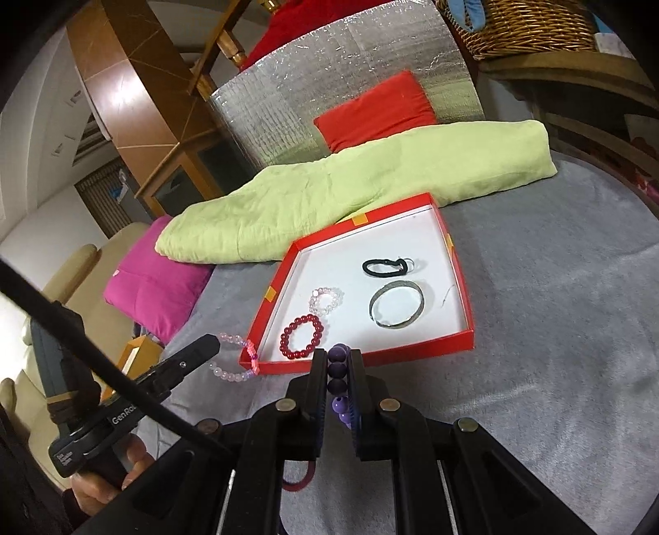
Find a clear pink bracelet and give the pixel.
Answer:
[237, 358]

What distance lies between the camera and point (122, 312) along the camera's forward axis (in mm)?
605

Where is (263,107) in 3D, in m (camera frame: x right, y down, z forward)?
(-0.282, -0.731, 0.790)

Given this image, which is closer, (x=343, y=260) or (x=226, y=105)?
(x=343, y=260)

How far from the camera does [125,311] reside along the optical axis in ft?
1.77

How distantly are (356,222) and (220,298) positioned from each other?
331 millimetres

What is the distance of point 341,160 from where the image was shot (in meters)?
0.59

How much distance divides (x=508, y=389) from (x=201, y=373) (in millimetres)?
416

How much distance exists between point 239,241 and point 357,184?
0.26m

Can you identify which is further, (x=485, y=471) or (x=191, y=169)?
(x=191, y=169)

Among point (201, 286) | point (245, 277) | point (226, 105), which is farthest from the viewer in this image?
point (226, 105)

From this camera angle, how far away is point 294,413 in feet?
0.25

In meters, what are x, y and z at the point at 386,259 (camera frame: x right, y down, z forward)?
(0.071, -0.042, 0.335)

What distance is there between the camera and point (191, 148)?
772 mm

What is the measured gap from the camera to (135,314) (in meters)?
0.53

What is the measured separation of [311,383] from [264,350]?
0.821 feet

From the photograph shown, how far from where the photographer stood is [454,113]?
669 millimetres

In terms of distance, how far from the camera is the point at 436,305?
0.25m
